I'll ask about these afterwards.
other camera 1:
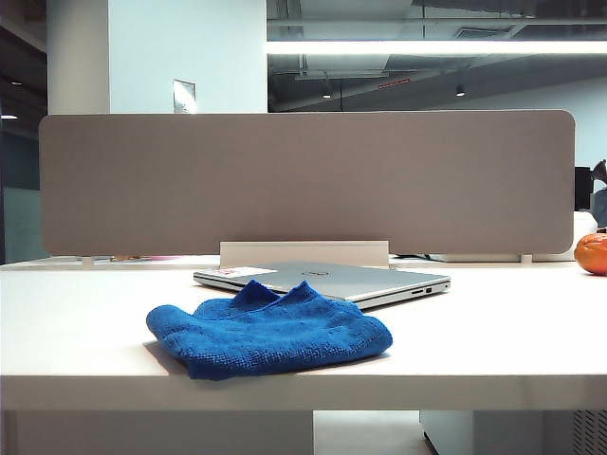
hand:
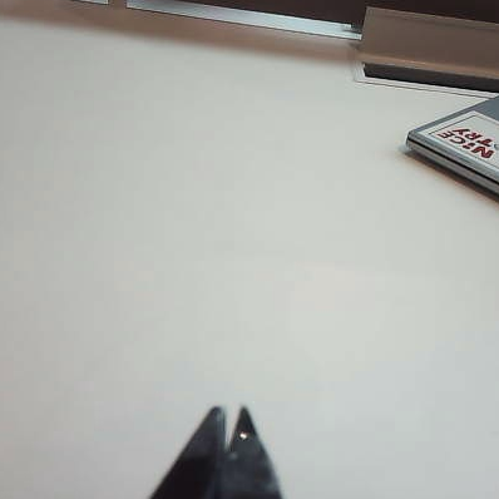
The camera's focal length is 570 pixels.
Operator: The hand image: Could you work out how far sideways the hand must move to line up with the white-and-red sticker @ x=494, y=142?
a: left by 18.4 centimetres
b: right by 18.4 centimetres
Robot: b
